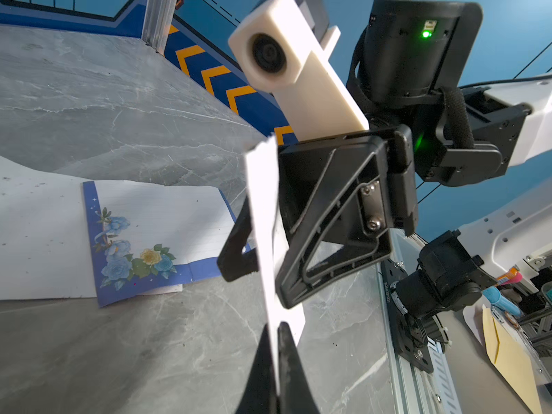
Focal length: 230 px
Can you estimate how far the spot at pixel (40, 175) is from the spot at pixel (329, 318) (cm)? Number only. 35.8
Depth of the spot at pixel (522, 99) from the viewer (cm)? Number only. 19.3
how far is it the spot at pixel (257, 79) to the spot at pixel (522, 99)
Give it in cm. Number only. 23.2
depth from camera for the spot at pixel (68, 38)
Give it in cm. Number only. 40.0
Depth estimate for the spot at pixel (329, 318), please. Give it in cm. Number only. 31.4
